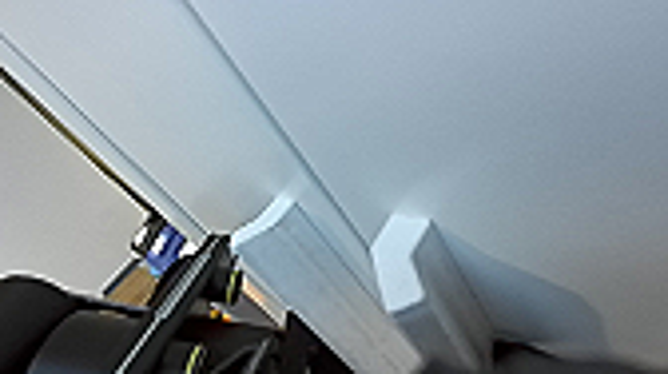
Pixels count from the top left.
[request] Estimate the distance between the camera and pixel (25, 165).
1. 1.57 m
2. 2.36 m
3. 1.04 m
4. 0.69 m
[reply] 1
[request] Say the depth of pixel (113, 208).
1. 2.95 m
2. 1.78 m
[reply] 2
[request] Guess how far pixel (81, 272) is from the lens.
1. 3.22 m
2. 6.08 m
3. 0.91 m
4. 1.71 m
[reply] 4
[request] Which is the closer of the two, pixel (129, 212) or pixel (29, 256)?
1. pixel (129, 212)
2. pixel (29, 256)
[reply] 2
